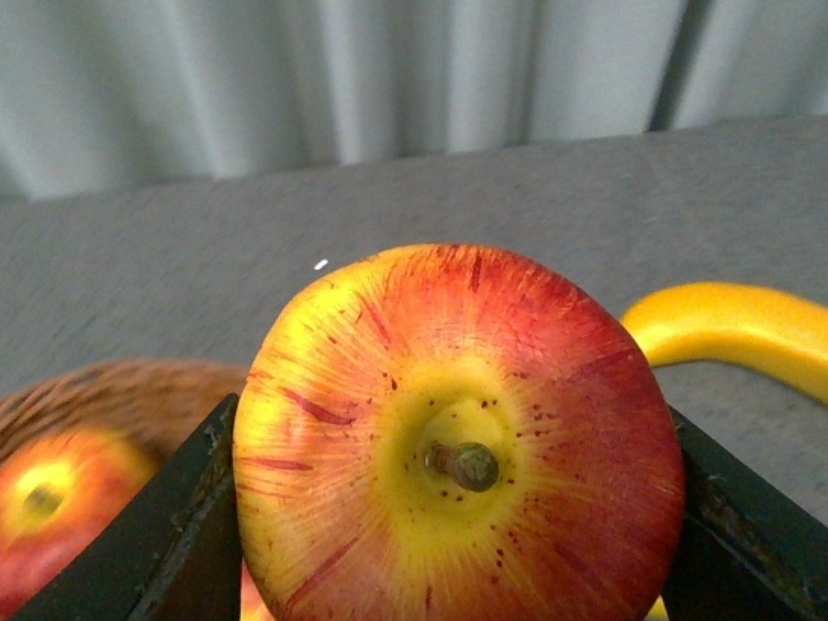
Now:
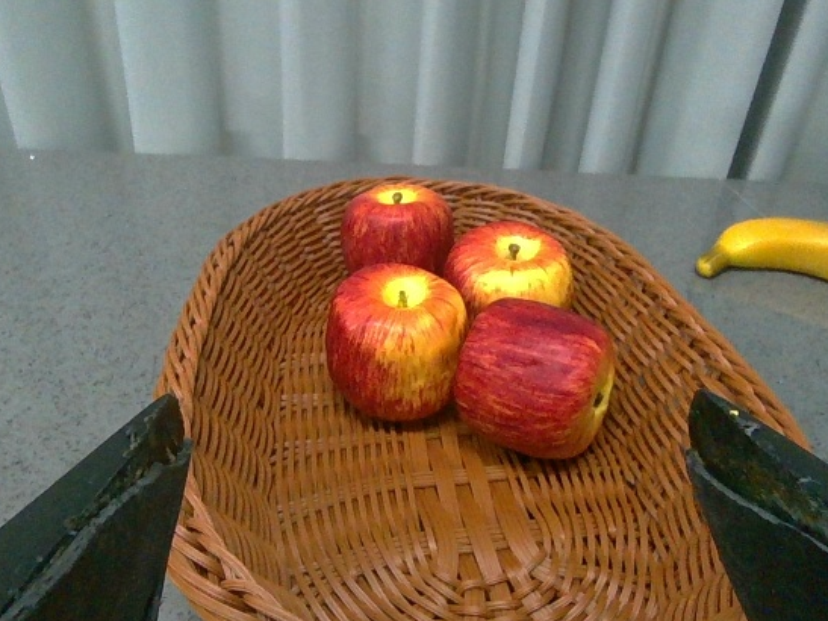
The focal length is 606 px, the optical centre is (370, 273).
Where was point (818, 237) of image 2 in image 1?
[755, 314]
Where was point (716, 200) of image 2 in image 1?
[625, 186]
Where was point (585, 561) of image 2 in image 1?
out of view
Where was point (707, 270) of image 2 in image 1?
hidden
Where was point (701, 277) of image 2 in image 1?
hidden
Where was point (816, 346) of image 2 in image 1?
hidden
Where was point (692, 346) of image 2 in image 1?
out of view
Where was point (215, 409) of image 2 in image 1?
out of view
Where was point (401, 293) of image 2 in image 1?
out of view
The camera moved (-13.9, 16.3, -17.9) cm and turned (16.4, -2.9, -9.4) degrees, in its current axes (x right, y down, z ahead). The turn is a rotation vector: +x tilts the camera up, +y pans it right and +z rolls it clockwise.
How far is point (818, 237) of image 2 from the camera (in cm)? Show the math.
In image 1: (755, 314)
Lens distortion: small
Corrected for the turn = (755, 314) rotated by (-16.4, 2.9, 9.4) degrees = (805, 576)
Shift in y = 576 - 237 = 339 px
Pixels from centre = 576 - 273 = 303 px
Depth = (focal length × move down - pixels from centre × move ahead) / shift = (606 × 16.3 - 303 × (-17.9)) / 339 = (9877.8 - (-5423.7)) / 339 = 15301.5 / 339 = 45.1 cm
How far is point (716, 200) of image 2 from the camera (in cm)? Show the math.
In image 1: (625, 186)
Lens distortion: small
Corrected for the turn = (625, 186) rotated by (-16.4, 2.9, 9.4) degrees = (661, 407)
Shift in y = 407 - 200 = 207 px
Pixels from centre = 407 - 273 = 134 px
Depth = (focal length × move down - pixels from centre × move ahead) / shift = (606 × 16.3 - 134 × (-17.9)) / 207 = (9877.8 - (-2398.6)) / 207 = 12276.4 / 207 = 59.3 cm
